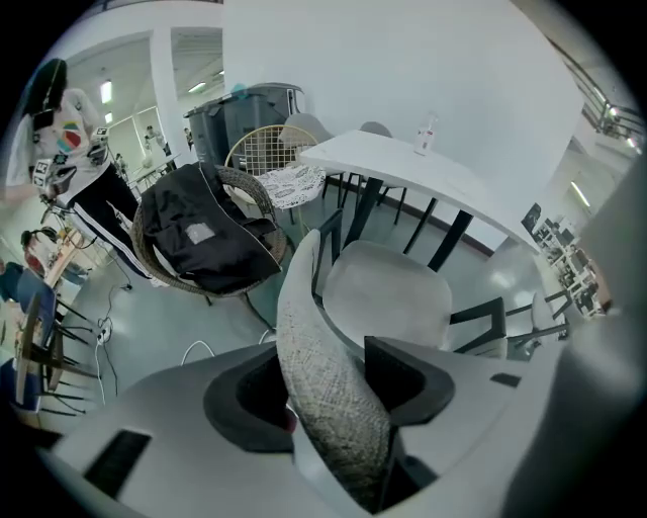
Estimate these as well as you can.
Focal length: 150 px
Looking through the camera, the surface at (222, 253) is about 43.3 centimeters away.
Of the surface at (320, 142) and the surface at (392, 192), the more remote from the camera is the surface at (392, 192).
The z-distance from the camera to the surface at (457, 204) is 24.3 centimeters.
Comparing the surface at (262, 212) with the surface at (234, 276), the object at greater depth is the surface at (262, 212).
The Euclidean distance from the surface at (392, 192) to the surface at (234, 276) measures 167.9 centimeters.
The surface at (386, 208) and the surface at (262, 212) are 136.7 centimeters apart.
